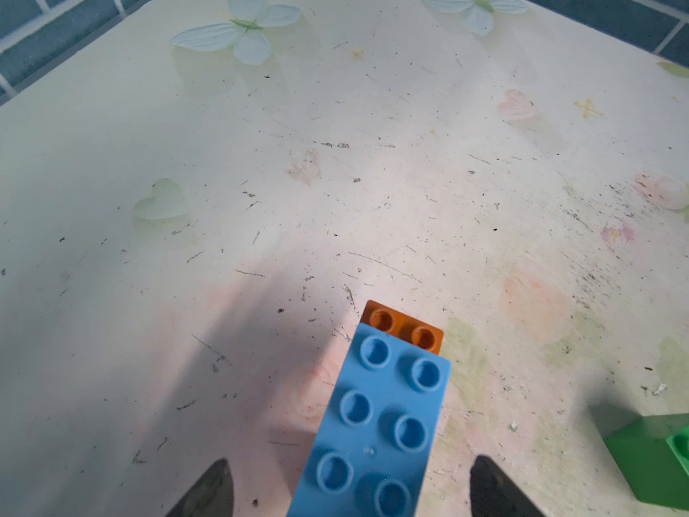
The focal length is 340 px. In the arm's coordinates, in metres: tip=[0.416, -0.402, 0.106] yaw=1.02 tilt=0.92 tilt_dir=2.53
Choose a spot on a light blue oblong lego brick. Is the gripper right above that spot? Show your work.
Light blue oblong lego brick: pixel (375, 444)
Where the gripper would land: (351, 462)
Error right in the picture ≈ 0.005 m
Error up in the picture ≈ 0.005 m
Picture right, in the arm's axes = (cos(yaw), sin(yaw)) = (cos(1.02), sin(1.02)) = (0.523, 0.852)
Picture up, in the arm's axes = (-sin(yaw), cos(yaw)) = (-0.852, 0.523)
Move = error right × picture right + error up × picture up = 0.005 × (0.523, 0.852) + 0.005 × (-0.852, 0.523) = (-0.002, 0.007) m
Target = tip + move = (0.416, -0.402) + (-0.002, 0.007) = (0.414, -0.395) m
Distance to move = √((-0.002)² + 0.007²) = 0.007 m
Lined up (within 0.02 m)? 0.007 < 0.02, so yes
